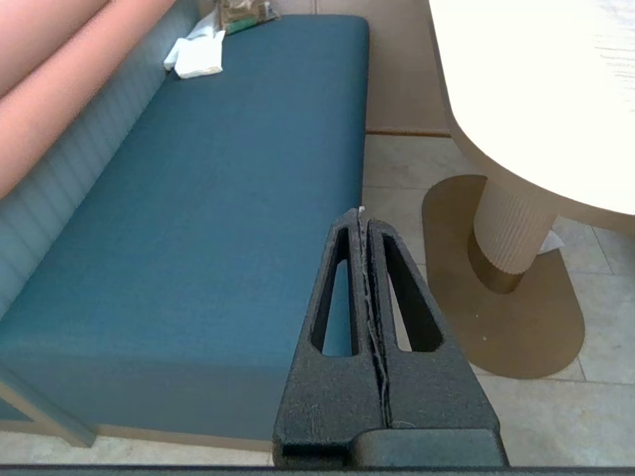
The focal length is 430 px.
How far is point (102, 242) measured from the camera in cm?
71.1

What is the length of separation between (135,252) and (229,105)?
45.0 cm

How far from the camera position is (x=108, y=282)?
65.3 centimetres

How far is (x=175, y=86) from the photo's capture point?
1.056 m

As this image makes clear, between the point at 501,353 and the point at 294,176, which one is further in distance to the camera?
the point at 501,353

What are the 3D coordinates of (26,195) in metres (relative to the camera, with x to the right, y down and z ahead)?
(-0.441, -0.065, 0.656)

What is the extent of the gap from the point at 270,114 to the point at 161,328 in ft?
1.788

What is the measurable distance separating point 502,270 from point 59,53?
41.14 inches

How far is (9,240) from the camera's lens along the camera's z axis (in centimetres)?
62.5

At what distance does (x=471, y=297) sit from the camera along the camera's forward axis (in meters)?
1.148

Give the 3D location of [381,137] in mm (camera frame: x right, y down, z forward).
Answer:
(245, -388, 1668)

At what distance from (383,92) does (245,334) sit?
1.240m

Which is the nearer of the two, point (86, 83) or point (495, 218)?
point (86, 83)

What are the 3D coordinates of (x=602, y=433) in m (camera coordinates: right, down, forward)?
(0.621, 0.427, 0.930)

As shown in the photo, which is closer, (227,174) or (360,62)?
(227,174)

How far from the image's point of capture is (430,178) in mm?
1498

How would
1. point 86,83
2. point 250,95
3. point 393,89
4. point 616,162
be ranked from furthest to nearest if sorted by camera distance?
1. point 393,89
2. point 250,95
3. point 86,83
4. point 616,162

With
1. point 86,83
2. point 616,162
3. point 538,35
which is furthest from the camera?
point 86,83

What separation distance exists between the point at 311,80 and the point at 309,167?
13.02 inches

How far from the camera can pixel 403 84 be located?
1550 millimetres

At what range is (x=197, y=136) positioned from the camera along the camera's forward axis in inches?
35.77

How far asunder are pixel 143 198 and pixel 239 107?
12.88 inches

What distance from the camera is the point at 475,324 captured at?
43.12 inches
